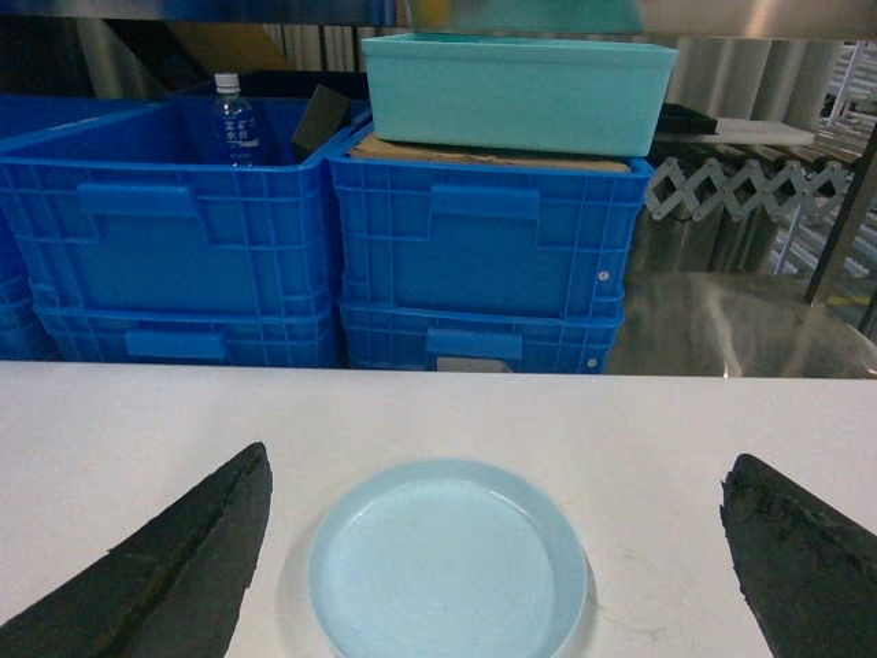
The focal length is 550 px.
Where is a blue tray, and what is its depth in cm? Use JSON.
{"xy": [446, 562], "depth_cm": 38.3}
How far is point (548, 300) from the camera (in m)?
0.592
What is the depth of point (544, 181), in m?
0.526
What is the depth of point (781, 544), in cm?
8.4
